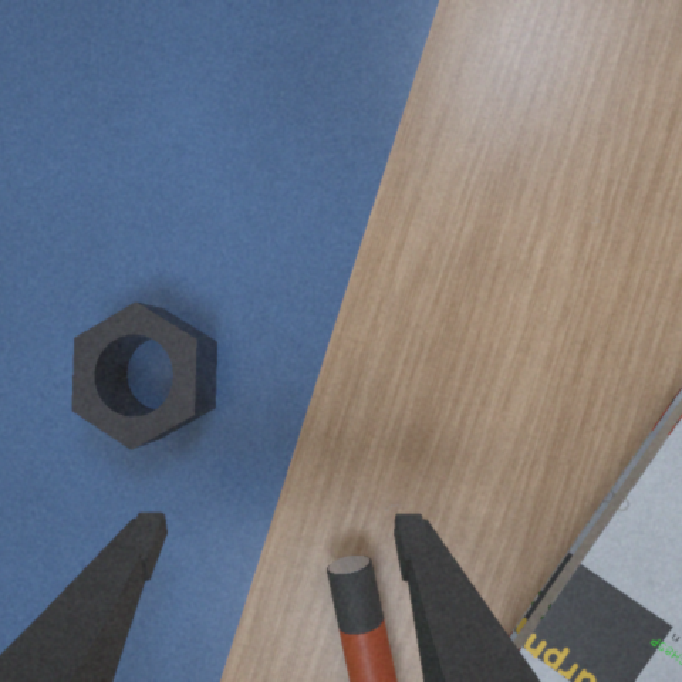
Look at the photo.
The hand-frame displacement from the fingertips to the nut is two inches left, one inch up and two inches forward.
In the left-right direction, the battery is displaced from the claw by one inch right.
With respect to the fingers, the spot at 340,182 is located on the right.
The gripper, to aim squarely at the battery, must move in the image down.
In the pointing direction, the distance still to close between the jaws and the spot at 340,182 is three inches.
